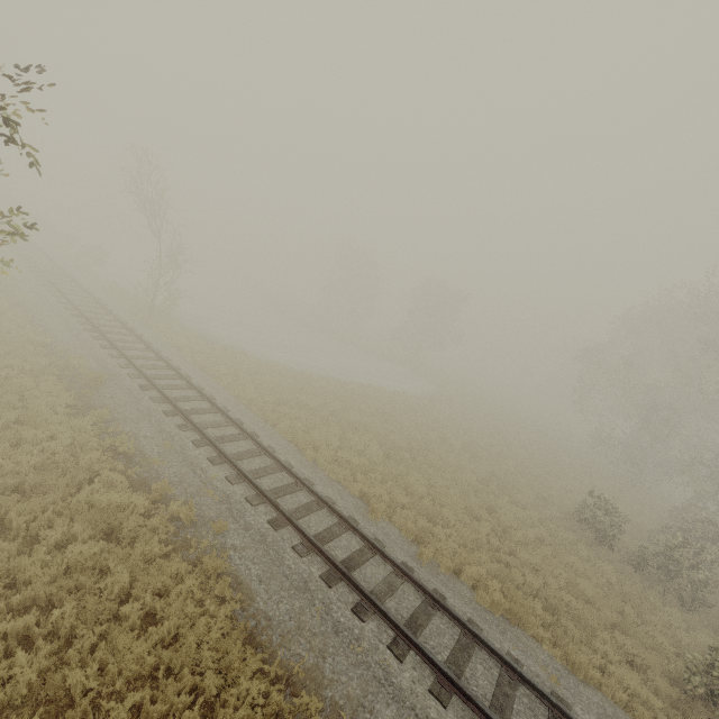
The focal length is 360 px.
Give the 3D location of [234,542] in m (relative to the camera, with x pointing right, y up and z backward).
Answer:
(-2.99, -4.36, -8.59)

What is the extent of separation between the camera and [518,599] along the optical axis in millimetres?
10484

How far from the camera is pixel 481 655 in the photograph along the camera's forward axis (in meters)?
8.00

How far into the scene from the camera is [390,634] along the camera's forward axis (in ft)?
25.1

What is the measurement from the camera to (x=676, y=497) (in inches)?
1219

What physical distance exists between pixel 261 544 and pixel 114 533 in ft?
10.8

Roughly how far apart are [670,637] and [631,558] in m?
4.33

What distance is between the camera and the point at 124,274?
114 feet

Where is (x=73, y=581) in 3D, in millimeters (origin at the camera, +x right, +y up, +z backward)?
(-5514, -4279, -6934)

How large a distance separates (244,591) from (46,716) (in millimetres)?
3193

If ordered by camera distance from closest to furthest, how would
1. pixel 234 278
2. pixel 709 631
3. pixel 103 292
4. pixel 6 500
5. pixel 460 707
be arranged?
pixel 460 707 → pixel 6 500 → pixel 709 631 → pixel 103 292 → pixel 234 278

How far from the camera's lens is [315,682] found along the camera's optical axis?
253 inches

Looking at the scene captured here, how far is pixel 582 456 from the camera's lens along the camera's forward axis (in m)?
33.0

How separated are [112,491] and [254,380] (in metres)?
11.0

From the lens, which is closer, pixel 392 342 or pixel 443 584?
pixel 443 584

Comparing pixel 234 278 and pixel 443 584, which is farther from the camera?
pixel 234 278

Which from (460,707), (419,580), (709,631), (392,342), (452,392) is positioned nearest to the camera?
(460,707)

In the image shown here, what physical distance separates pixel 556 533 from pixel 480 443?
873 cm

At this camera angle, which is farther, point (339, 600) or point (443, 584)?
point (443, 584)

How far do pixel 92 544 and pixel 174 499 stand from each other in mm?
2042

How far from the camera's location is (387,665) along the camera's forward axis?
698 cm
